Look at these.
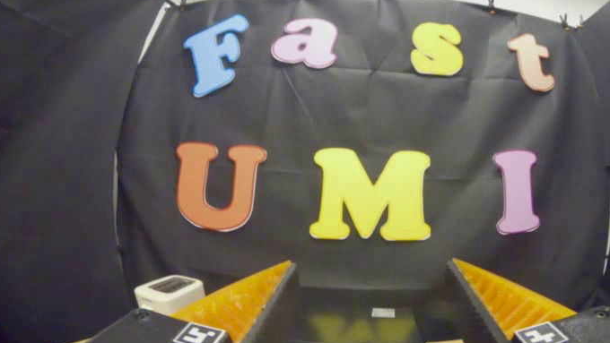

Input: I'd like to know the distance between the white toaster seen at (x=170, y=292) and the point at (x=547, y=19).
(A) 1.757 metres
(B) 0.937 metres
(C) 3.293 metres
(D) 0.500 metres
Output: A
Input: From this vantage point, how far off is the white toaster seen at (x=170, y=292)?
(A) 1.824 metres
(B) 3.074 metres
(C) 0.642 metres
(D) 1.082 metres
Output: C
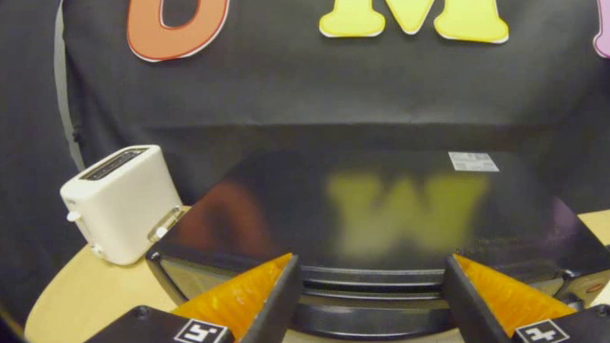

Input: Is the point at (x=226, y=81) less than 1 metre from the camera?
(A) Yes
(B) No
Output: A
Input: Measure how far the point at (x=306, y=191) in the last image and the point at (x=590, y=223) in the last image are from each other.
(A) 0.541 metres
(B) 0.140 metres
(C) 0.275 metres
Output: A
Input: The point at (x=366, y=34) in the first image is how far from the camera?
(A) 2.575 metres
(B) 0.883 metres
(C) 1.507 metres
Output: B
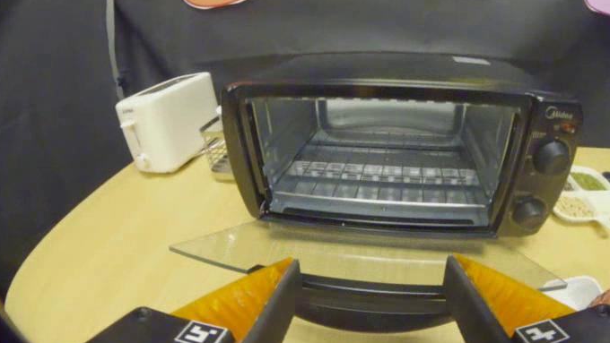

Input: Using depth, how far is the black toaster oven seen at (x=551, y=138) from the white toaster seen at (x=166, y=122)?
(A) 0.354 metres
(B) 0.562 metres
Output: B
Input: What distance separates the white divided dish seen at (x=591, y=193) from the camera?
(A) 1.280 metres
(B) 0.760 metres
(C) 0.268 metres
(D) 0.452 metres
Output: C
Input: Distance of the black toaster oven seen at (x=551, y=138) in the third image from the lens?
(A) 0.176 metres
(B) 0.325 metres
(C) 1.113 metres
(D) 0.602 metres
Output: A
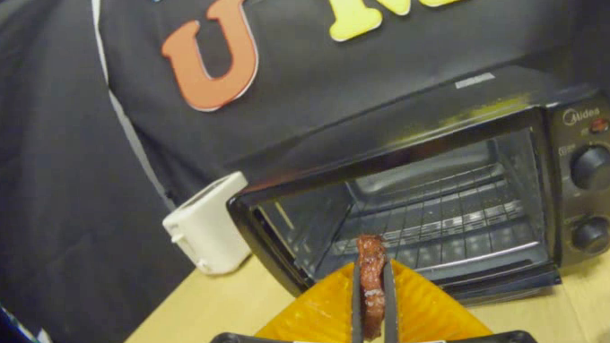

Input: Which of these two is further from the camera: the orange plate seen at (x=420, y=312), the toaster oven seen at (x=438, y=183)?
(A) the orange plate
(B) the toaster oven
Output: B
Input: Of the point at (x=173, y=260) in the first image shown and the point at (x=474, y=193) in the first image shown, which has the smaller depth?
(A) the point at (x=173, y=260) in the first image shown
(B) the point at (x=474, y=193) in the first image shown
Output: B
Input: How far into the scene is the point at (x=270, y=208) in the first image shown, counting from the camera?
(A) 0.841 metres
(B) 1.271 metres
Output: A
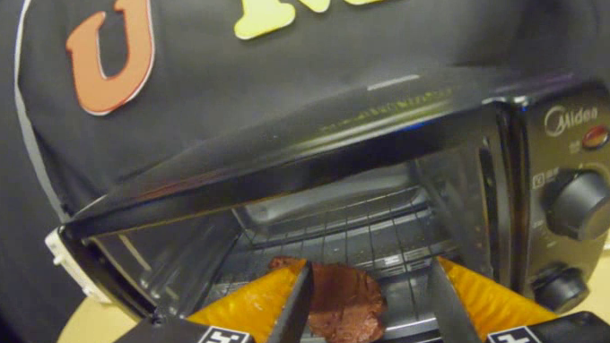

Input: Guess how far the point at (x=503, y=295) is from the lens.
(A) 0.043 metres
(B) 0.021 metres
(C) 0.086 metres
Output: C
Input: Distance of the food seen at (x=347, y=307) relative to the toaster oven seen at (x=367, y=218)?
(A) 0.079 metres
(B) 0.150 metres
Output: B
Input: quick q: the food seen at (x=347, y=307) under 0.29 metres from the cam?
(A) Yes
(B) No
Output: A
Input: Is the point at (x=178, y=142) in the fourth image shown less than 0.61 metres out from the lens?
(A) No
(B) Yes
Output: A
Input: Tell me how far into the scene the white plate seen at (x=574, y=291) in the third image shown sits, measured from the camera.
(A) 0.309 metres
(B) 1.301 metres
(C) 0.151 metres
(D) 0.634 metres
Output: C
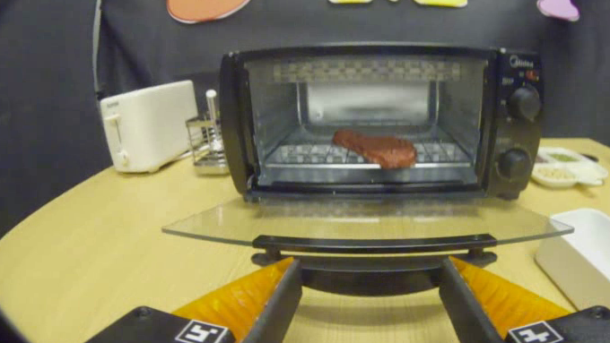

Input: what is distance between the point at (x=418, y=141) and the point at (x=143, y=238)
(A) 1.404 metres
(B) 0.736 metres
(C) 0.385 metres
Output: C
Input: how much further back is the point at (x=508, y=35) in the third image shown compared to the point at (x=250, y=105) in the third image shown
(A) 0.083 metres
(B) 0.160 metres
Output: B
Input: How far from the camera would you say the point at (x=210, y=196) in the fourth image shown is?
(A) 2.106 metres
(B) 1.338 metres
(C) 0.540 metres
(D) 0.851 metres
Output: C
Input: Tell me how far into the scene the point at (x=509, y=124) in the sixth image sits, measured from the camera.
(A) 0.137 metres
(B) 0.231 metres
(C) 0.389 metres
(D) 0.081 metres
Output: B
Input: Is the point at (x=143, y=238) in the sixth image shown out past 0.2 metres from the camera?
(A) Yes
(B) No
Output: A
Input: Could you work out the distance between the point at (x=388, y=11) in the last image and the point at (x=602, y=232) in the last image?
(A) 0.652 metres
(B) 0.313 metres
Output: A
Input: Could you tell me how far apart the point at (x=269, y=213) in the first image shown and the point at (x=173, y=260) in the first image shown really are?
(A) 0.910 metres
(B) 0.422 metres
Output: B
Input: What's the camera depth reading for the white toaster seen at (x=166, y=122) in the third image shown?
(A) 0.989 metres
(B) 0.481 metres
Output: B
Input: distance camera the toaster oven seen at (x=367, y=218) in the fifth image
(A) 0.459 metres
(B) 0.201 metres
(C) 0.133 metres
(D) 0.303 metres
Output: D
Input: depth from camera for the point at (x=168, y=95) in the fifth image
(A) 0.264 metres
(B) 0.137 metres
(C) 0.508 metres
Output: C
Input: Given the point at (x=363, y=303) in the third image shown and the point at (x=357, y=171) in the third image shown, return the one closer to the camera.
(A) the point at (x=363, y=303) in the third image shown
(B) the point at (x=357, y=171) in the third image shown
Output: A
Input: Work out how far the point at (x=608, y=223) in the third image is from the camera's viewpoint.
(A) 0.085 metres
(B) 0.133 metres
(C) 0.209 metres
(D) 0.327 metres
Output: C
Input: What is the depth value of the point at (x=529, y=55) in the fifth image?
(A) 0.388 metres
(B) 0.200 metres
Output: A
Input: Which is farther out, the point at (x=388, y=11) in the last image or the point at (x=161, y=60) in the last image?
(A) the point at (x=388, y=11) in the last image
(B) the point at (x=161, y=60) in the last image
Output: B
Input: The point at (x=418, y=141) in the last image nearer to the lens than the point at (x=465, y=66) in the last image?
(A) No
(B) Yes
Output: A
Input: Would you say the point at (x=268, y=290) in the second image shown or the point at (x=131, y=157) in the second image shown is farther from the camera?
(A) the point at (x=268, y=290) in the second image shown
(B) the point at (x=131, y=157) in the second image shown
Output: B
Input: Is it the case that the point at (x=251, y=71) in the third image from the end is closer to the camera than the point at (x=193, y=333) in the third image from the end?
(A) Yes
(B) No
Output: B
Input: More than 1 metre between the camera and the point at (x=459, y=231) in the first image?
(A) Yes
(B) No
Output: B
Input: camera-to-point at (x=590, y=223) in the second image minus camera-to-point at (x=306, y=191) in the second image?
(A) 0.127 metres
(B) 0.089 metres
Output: B
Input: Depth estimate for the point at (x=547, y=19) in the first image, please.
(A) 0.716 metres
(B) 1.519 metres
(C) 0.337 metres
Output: A
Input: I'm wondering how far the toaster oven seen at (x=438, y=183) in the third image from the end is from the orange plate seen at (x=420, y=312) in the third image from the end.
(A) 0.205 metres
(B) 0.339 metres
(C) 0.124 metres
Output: B
